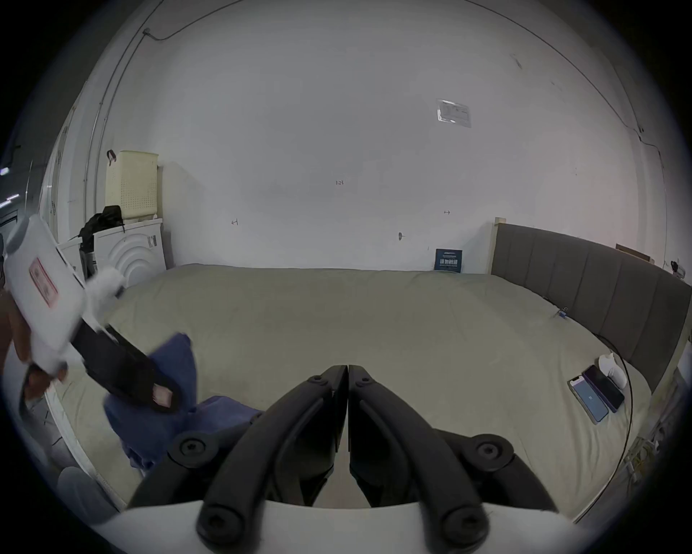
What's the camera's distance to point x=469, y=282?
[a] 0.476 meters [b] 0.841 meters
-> [b] 0.841 meters
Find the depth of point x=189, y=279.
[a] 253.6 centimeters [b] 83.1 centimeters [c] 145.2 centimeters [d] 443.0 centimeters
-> [b] 83.1 centimeters
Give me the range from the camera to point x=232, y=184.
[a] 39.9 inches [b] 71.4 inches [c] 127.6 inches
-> [a] 39.9 inches
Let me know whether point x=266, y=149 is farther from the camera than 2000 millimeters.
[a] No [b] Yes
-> [a] No
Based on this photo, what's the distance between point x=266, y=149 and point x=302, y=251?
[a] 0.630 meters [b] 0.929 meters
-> [a] 0.630 meters
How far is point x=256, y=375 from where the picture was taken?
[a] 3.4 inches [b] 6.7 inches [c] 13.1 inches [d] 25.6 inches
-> [c] 13.1 inches
